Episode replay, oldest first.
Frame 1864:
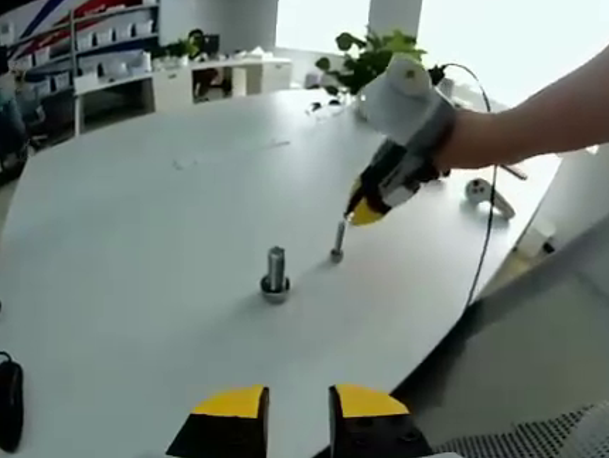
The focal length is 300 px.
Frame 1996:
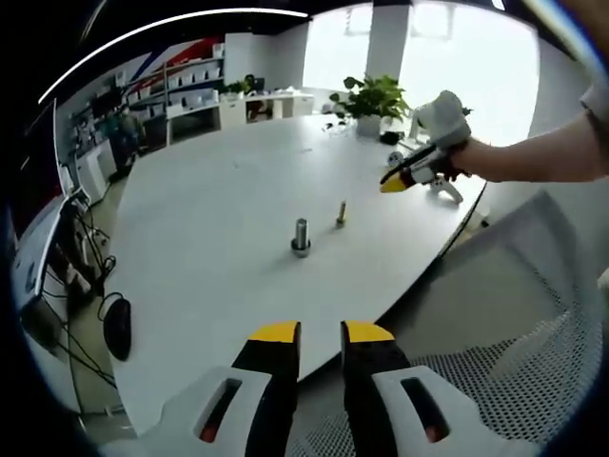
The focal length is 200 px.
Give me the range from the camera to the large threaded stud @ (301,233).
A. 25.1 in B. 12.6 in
B
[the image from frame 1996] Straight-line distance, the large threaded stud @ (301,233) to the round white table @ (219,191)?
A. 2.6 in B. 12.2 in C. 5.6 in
B
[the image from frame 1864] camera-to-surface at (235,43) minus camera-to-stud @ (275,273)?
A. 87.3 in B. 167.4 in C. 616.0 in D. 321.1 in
B
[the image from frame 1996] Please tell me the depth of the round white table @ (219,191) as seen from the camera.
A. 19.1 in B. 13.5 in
A
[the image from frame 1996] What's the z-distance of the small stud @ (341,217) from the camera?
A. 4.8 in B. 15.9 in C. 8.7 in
B
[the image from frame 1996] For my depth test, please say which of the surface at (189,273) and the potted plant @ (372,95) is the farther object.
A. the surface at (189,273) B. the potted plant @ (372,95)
B
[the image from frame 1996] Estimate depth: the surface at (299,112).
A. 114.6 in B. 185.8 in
A
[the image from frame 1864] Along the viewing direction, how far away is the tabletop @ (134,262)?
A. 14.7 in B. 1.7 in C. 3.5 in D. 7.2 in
A
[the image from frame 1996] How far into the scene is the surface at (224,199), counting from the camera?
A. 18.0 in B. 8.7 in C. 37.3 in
A
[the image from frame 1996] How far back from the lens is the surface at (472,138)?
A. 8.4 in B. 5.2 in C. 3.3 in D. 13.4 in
A
